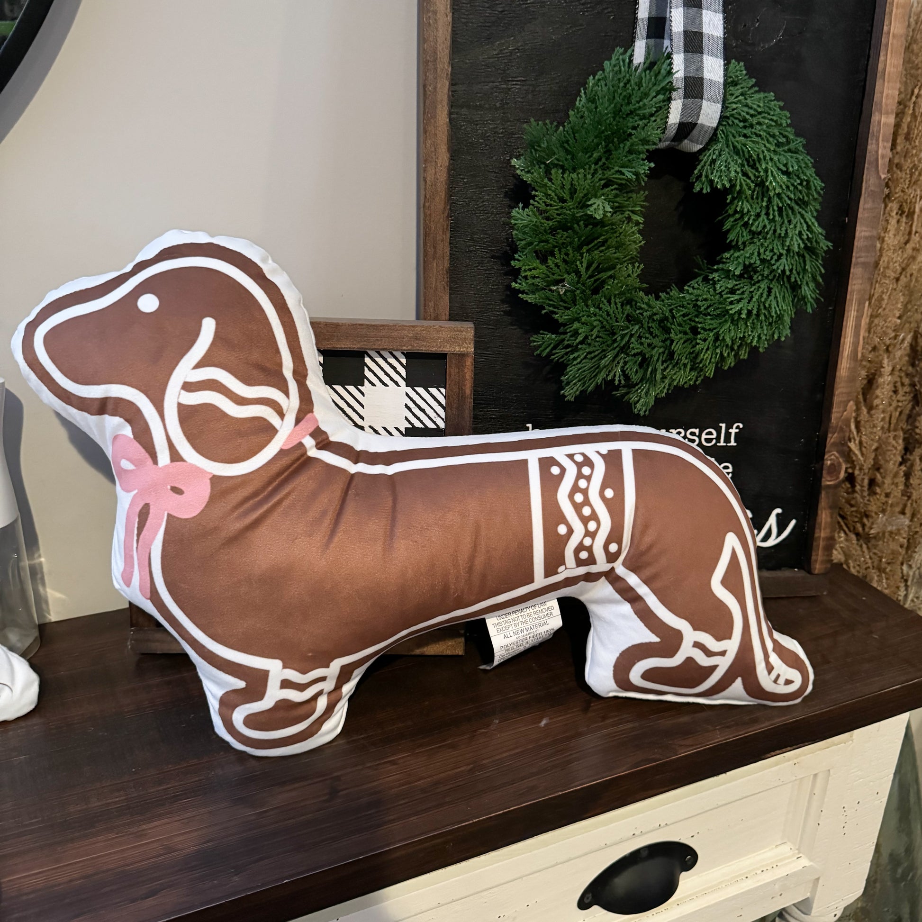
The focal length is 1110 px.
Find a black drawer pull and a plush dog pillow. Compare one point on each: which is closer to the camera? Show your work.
Black drawer pull: pixel (640, 879), depth ~ 73.6 cm
Plush dog pillow: pixel (373, 507), depth ~ 65.1 cm
Depths: 65.1 < 73.6
Answer: plush dog pillow
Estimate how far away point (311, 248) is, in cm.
81.1
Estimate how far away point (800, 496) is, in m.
0.862
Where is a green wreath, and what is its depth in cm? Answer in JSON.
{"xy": [611, 221], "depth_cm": 72.0}
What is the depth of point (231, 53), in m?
0.751
